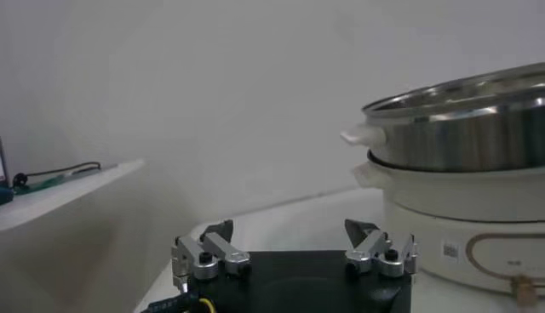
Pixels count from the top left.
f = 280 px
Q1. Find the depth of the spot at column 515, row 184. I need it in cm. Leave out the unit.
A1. 25.7

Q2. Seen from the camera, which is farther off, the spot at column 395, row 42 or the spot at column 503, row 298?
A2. spot at column 395, row 42

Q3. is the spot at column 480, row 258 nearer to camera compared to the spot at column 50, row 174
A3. Yes.

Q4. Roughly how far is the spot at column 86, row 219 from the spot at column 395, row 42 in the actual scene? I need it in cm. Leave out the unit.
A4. 92.7

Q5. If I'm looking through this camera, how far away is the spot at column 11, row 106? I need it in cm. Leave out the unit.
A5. 71.5

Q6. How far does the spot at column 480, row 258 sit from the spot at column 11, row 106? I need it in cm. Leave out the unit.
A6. 102.0

